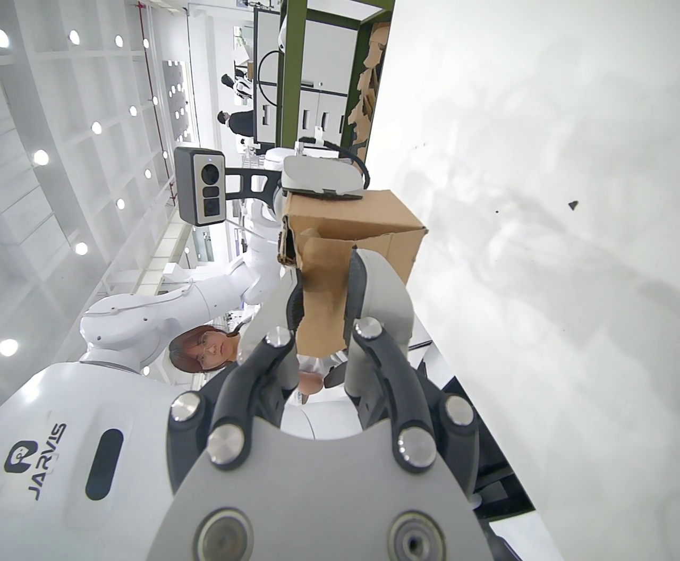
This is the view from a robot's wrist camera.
[INFO] point (171, 119) depth value: 5.80m
[INFO] point (460, 103) minus point (523, 167) depth: 0.07m
[INFO] camera range to point (75, 132): 3.61m
[INFO] spatial distance point (120, 45) to point (75, 132): 2.20m
[INFO] point (130, 351) distance from viewpoint: 0.42m
[INFO] camera range to point (120, 45): 4.31m
[INFO] point (60, 300) z distance from camera: 3.44m
[INFO] spatial distance point (523, 167) to point (130, 351): 0.62m
